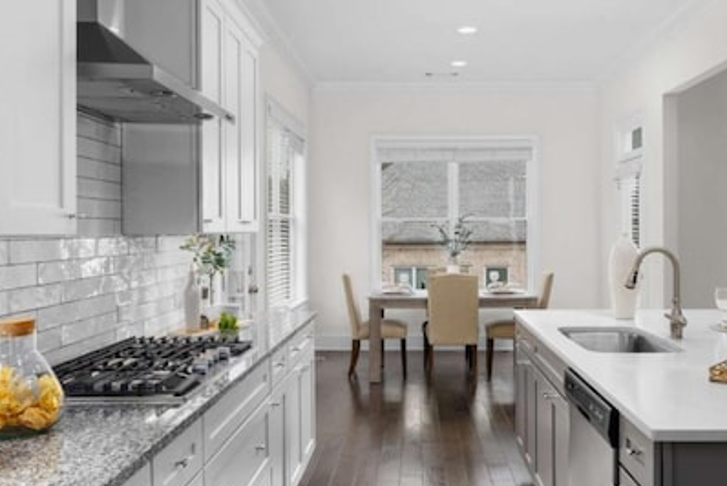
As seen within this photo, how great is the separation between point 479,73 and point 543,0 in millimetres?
2269

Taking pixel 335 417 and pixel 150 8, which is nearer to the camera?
pixel 150 8

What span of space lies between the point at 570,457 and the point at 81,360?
5.64 ft

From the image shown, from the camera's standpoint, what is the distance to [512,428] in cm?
474

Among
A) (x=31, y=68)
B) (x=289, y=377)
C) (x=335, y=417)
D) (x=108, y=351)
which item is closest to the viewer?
(x=31, y=68)

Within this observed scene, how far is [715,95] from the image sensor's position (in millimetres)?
5890

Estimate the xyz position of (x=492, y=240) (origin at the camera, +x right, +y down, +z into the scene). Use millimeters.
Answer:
(1422, -30, 7833)

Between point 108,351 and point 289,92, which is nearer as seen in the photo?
point 108,351

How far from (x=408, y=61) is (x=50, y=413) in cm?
562

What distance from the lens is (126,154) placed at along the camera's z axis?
2897 millimetres

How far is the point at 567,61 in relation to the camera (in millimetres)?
6732

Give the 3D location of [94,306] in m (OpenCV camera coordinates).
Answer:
(-0.98, 0.23, 2.66)

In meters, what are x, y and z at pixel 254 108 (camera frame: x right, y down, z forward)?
(-0.58, -0.72, 3.88)

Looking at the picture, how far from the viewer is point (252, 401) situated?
2.54m

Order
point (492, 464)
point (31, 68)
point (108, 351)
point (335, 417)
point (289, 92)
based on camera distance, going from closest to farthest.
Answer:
point (31, 68) → point (108, 351) → point (492, 464) → point (335, 417) → point (289, 92)

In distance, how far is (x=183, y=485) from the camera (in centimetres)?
180

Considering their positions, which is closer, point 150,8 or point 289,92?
point 150,8

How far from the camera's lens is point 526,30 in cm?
570

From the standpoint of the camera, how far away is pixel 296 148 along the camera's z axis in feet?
23.6

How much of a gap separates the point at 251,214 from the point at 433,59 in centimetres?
350

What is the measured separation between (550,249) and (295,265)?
2.76m

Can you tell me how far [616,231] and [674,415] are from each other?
567cm

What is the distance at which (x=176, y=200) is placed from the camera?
2.86 meters
